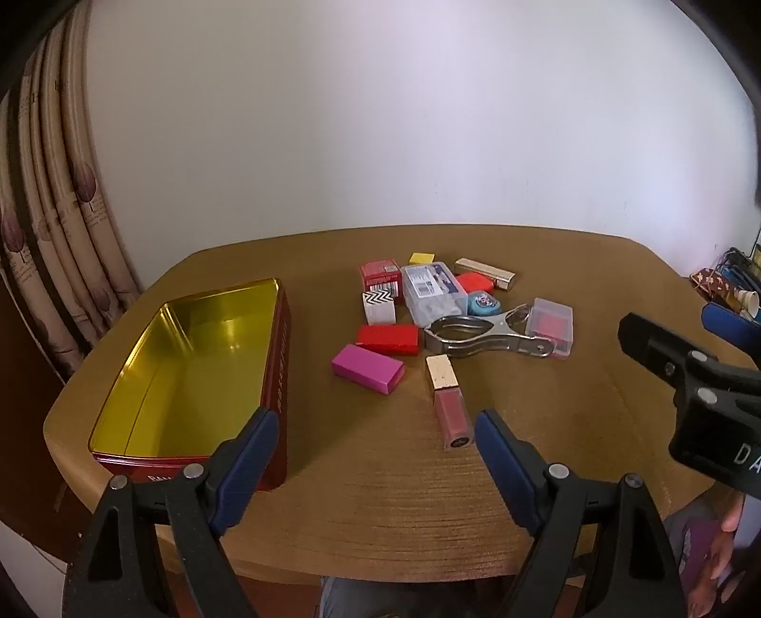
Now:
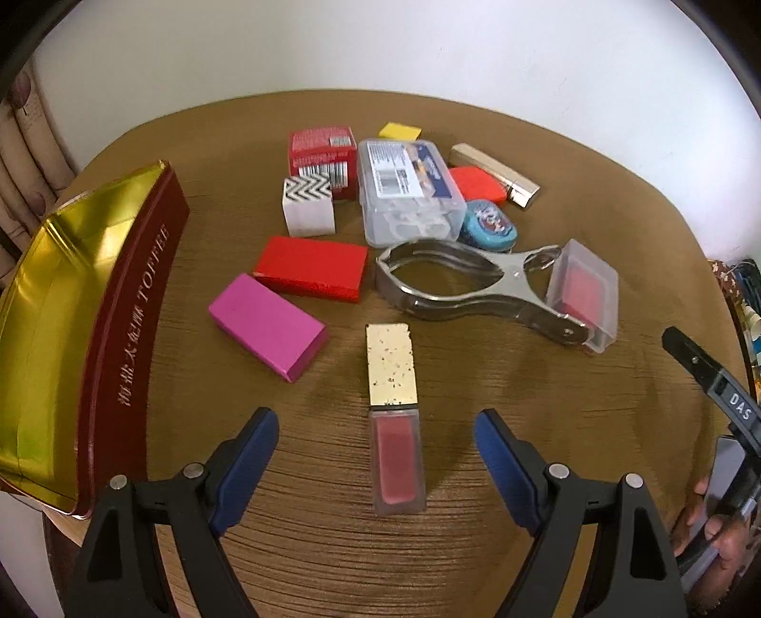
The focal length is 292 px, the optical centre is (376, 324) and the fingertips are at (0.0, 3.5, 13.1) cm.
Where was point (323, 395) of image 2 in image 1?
[406, 398]
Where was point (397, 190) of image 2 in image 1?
[428, 293]
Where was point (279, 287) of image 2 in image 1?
[372, 348]
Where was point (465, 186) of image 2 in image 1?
[466, 285]
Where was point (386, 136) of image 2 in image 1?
[414, 262]
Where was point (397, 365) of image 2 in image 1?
[445, 371]
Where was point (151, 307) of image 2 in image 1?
[284, 365]
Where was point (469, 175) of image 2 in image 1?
[468, 278]
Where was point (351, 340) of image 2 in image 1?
[418, 373]
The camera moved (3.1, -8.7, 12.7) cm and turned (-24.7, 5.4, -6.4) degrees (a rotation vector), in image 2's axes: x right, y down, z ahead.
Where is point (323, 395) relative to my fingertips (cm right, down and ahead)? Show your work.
Match in image 1: (406, 398)
Lens distortion: small
With the camera's turn undone = (406, 398) rotated by (24.7, -5.4, 6.4) degrees = (377, 271)
Shift in y = 271 - 395 = -124 px
Pixels from centre = 271 - 324 = -53 px
Depth = (focal length · move down - pixels from centre · move ahead) / shift = (292 · (-8.7) - (-53) · 12.7) / (-124) = (-2540.4 - (-673.1)) / (-124) = -1867.3 / (-124) = 15.1 cm
Right of the camera = (x - centre x) · depth / focal length = (323 - 376) · 15.1 / 292 = -2.7 cm
Down from the camera = (y - centre y) · depth / focal length = (395 - 324) · 15.1 / 292 = 3.7 cm
Offset = (right, down, depth) - fingertips = (-2.7, 3.7, 15.1) - (0.0, 3.5, 13.1) = (-2.7, 0.2, 2.0) cm
Is that point where the fingertips would close? no
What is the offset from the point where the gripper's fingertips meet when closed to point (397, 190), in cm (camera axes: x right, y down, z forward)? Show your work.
Match in image 1: (428, 293)
Lens distortion: too large to triangulate
Estimated depth ≈ 17.5 cm
Right of the camera ≈ 1.4 cm
Down from the camera ≈ -8.7 cm
Offset = (right, down, depth) - fingertips = (1.4, -8.7, 17.5) - (0.0, 3.5, 13.1) = (1.4, -12.2, 4.4) cm
Is that point where the fingertips would close? no
